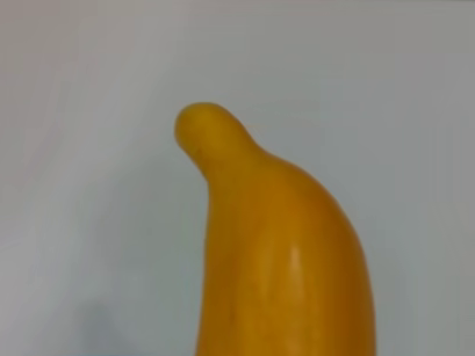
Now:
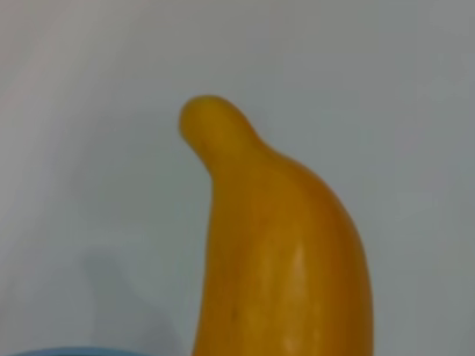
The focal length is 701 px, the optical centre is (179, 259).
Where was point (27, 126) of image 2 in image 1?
[42, 233]
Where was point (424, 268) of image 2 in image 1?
out of view
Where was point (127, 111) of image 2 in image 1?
[136, 215]
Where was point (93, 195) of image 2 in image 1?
[106, 300]
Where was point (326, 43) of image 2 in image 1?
[323, 144]
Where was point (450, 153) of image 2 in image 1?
[446, 251]
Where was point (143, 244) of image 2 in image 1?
[155, 348]
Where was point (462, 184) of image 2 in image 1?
[460, 283]
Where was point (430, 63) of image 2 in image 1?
[422, 162]
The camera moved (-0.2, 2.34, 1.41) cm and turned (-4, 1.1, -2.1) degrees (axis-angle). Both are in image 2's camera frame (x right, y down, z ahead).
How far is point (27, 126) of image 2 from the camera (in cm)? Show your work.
In image 1: (42, 233)
Lens distortion: small
With the camera's turn undone = (42, 233) rotated by (4, -1.1, 2.1) degrees = (29, 178)
Shift in y = 178 − 126 = 52 px
Pixels from centre = 178 − 259 = -81 px
Depth = (focal length × move down − pixels from centre × move ahead) / shift = (701 × 2.34 − (-81) × 1.41) / 52 = (1640.34 − (-114.21)) / 52 = 1754.55 / 52 = 33.7 cm
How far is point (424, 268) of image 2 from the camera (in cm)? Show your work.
In image 1: out of view, so can't triangulate
Depth by eye ≈ 27.0 cm
